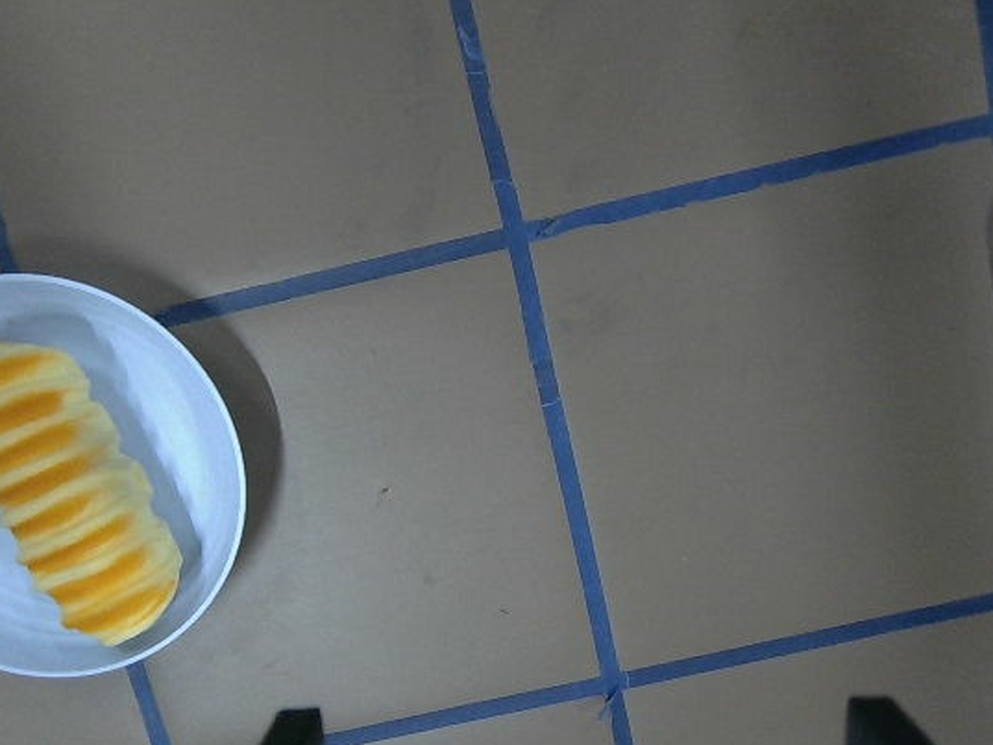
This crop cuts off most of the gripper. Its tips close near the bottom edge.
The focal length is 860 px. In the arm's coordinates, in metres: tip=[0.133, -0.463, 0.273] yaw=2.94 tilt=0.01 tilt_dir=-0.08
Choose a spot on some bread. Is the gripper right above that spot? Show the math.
Bread: at (71, 496)
Going straight down, the gripper lands at: (544, 464)
Gap right in the image ~ -0.220 m
Gap up in the image ~ -0.003 m
Image right, in the arm's axes = (cos(yaw), sin(yaw)) = (cos(2.94), sin(2.94)) = (-0.980, 0.200)
Image up, in the arm's axes = (-sin(yaw), cos(yaw)) = (-0.200, -0.980)
Move = gap right * image right + gap up * image up = -0.220 * (-0.980, 0.200) + (-0.003) * (-0.200, -0.980) = (0.216, -0.041) m
Goal = tip + move = (0.133, -0.463) + (0.216, -0.041) = (0.349, -0.504) m
Length of the move = sqrt(0.216**2 + (-0.041)**2) = 0.220 m
Lined up (within 0.02 m)? 0.220 >= 0.02, so no
